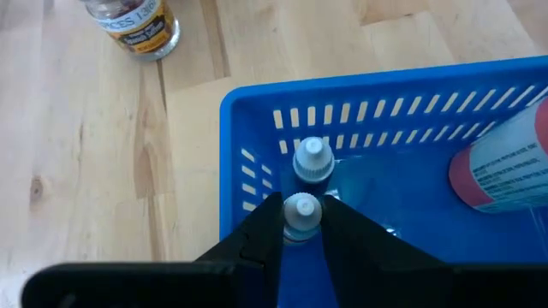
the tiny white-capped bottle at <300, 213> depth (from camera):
9.9 cm
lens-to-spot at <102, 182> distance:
16.1 cm
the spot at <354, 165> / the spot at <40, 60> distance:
22.6 cm
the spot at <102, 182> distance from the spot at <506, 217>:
21.6 cm
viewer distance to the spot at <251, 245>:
6.6 cm
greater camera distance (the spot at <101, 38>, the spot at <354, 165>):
The spot at <101, 38>
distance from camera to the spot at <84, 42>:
19.5 cm
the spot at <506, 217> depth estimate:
13.3 cm
